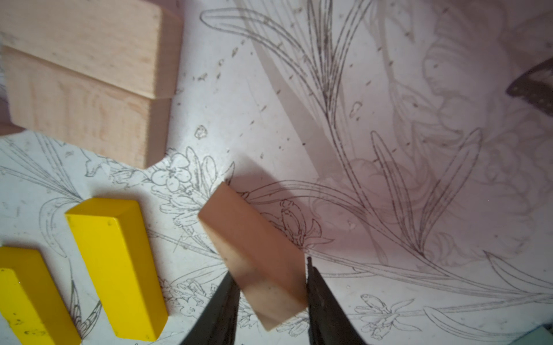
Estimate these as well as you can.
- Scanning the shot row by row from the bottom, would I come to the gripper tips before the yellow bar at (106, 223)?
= yes
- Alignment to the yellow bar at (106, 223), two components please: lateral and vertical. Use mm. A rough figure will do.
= 83 left, 22 up
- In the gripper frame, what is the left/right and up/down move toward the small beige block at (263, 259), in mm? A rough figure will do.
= 4 left, 20 up
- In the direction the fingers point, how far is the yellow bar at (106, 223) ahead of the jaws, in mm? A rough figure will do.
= 12
